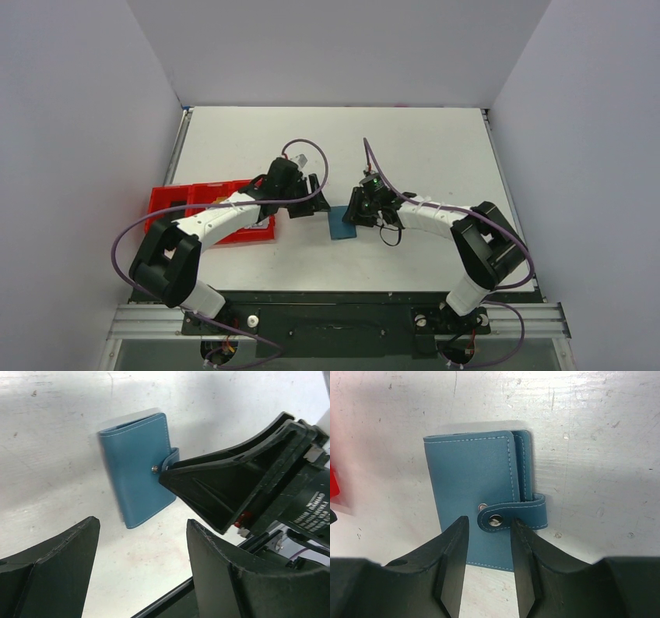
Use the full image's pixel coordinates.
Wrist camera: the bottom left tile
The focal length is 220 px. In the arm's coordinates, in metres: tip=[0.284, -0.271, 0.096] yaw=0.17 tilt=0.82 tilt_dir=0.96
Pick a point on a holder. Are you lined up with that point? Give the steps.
Holder: pixel (138, 468)
Going straight down, the gripper lands at: (90, 490)
Offset right in the image ≈ 0.045 m
Offset up in the image ≈ 0.018 m
Image right, in the arm's axes = (cos(yaw), sin(yaw)) = (cos(0.17), sin(0.17)) = (0.986, 0.169)
Image up, in the arm's axes = (-sin(yaw), cos(yaw)) = (-0.169, 0.986)
Move = offset right × image right + offset up × image up = 0.045 × (0.986, 0.169) + 0.018 × (-0.169, 0.986) = (0.041, 0.025) m
Target = tip + move = (0.284, -0.271) + (0.041, 0.025) = (0.325, -0.246) m
Length of the move = √(0.041² + 0.025²) = 0.048 m
Lined up (within 0.02 m)? 0.048 ≥ 0.02, so no
